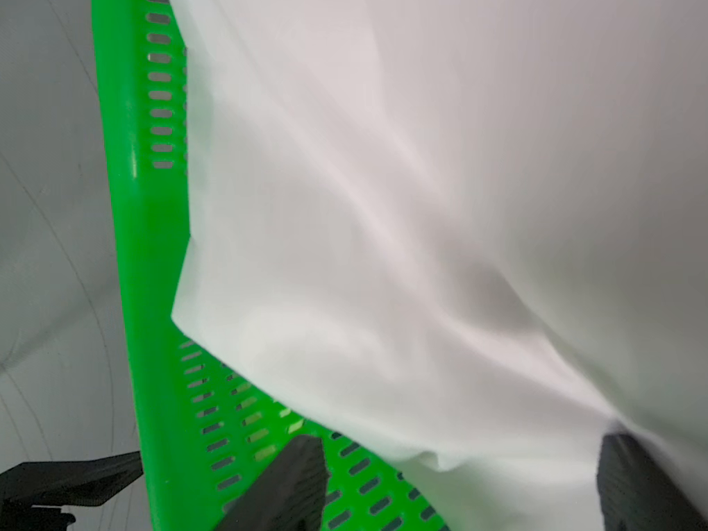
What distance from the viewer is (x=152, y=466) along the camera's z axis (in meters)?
0.177

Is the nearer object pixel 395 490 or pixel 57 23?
pixel 395 490

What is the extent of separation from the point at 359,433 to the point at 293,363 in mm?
28

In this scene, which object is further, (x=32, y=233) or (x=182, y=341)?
(x=32, y=233)

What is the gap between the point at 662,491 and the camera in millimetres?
70

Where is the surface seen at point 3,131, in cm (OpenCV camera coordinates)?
(-33.9, -12.9, 53.0)

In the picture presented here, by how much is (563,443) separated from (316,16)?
107 mm

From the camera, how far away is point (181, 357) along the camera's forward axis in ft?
0.650

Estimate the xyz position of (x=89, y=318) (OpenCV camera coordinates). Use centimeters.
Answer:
(-29.7, 5.2, 62.8)

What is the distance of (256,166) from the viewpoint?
14.6 cm

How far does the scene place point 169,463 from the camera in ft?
0.582

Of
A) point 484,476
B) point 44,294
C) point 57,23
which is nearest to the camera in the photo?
point 484,476

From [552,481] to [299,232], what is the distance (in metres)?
0.088

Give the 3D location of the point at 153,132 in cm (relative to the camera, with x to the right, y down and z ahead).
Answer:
(-7.6, -5.0, 19.9)

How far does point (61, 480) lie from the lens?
0.364 m

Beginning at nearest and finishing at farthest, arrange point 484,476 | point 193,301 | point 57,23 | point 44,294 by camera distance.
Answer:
point 484,476 < point 193,301 < point 57,23 < point 44,294

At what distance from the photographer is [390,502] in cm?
15.5

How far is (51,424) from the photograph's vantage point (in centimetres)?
65.0

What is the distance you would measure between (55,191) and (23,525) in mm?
330

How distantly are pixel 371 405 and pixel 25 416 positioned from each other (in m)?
0.626

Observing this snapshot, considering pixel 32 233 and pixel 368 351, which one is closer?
pixel 368 351

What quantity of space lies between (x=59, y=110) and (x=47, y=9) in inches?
3.63

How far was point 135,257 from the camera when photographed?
0.690ft
